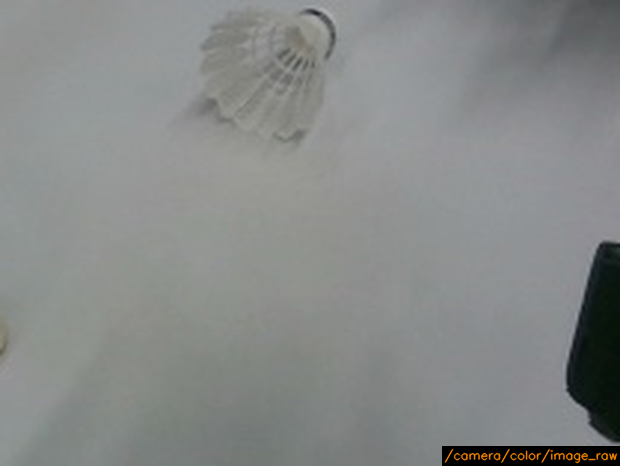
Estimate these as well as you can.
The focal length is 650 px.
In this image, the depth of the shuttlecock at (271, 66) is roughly 13 inches.
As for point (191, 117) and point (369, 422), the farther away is point (191, 117).
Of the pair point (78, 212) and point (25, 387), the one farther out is point (78, 212).
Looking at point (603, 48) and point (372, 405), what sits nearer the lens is point (372, 405).
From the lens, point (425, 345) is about 10 inches away.
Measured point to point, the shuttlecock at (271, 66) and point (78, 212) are 5 inches apart.
